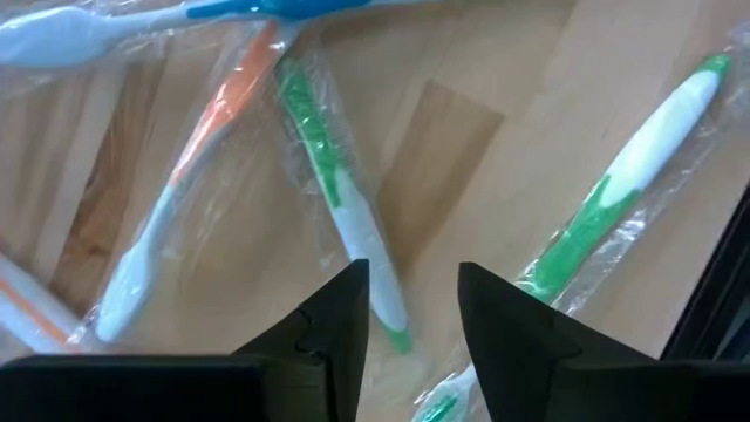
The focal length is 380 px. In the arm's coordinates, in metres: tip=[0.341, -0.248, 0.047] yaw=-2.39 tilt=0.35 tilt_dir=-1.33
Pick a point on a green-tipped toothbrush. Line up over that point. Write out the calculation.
Green-tipped toothbrush: at (360, 235)
Going straight down, the gripper lands at: (395, 266)
Error right in the picture ≈ -0.012 m
Error up in the picture ≈ 0.012 m
Picture right, in the arm's axes = (cos(yaw), sin(yaw)) = (cos(-2.39), sin(-2.39)) = (-0.731, -0.683)
Picture up, in the arm's axes = (-sin(yaw), cos(yaw)) = (0.683, -0.731)
Move = error right × picture right + error up × picture up = -0.012 × (-0.731, -0.683) + 0.012 × (0.683, -0.731) = (0.017, -0.001) m
Goal = tip + move = (0.341, -0.248) + (0.017, -0.001) = (0.358, -0.249) m
Distance to move = √(0.017² + (-0.001)²) = 0.017 m
Already lined up (within 0.02 m)? 0.017 < 0.02, so yes
